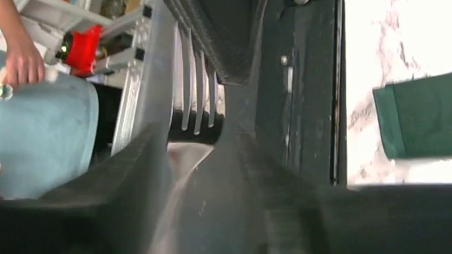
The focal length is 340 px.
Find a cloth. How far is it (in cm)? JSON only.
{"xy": [431, 117], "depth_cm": 31.8}
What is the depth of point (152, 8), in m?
0.877
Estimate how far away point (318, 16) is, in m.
0.476
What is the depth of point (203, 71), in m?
0.129
